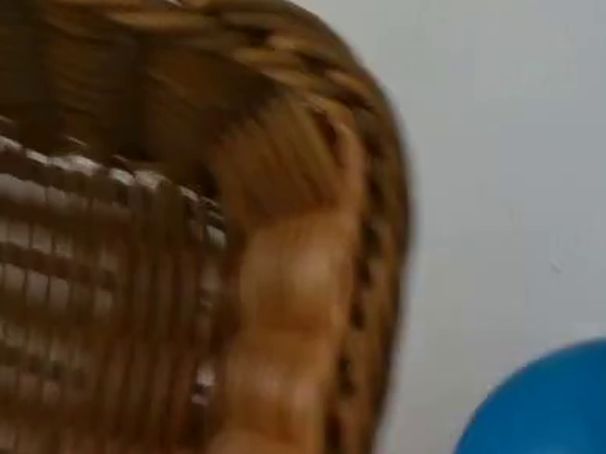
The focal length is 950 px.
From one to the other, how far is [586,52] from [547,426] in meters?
0.329

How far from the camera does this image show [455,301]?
381 mm

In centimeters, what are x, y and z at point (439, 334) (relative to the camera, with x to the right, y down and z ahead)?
(5.4, 4.3, 37.8)

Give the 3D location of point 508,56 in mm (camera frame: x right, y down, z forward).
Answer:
(86, -71, 411)

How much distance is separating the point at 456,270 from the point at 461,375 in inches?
1.66

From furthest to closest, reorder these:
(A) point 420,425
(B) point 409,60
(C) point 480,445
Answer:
1. (B) point 409,60
2. (A) point 420,425
3. (C) point 480,445

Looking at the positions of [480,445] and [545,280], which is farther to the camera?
[545,280]

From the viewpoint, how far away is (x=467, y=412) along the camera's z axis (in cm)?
36.9

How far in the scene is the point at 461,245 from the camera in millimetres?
388

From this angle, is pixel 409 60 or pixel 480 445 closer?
pixel 480 445

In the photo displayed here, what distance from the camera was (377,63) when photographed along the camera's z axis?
0.415m

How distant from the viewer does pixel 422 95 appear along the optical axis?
0.409 meters

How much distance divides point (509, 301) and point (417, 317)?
0.036m

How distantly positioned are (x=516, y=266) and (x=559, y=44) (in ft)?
0.321

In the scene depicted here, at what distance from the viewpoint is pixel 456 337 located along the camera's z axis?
0.377m

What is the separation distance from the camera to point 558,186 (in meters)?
0.393

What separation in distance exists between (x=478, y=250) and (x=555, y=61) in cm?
8.8

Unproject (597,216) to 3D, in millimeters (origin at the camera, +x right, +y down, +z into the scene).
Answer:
(116, -4, 388)

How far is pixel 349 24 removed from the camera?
0.421 m

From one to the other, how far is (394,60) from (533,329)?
12.8cm

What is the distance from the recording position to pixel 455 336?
377mm

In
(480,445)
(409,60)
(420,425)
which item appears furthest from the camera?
(409,60)
